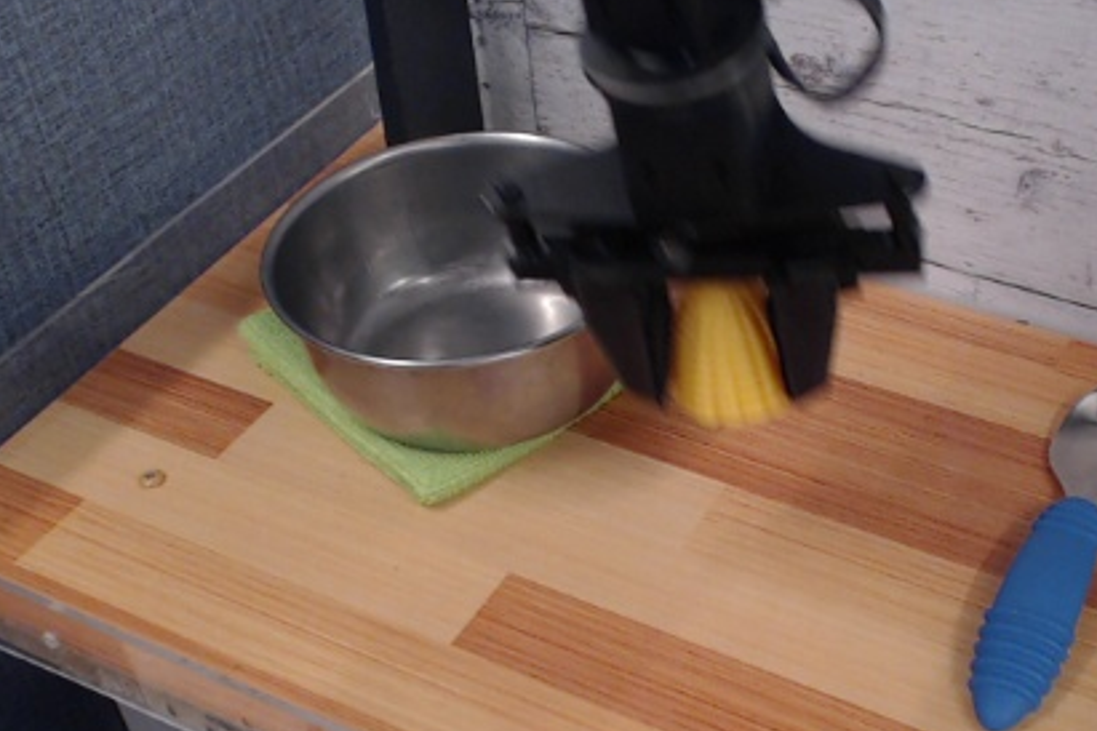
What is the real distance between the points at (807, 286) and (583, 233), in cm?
5.5
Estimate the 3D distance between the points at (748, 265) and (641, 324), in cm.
3.0
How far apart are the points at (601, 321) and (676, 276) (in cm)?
2.1
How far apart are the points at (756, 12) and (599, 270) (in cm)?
7.5
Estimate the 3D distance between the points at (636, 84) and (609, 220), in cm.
4.9
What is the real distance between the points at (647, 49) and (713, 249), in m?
0.07
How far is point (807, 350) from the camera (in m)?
0.40
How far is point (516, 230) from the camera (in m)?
0.39
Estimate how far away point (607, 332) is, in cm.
40.0
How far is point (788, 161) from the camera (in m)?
0.38
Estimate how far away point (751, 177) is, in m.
0.36
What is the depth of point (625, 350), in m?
0.41
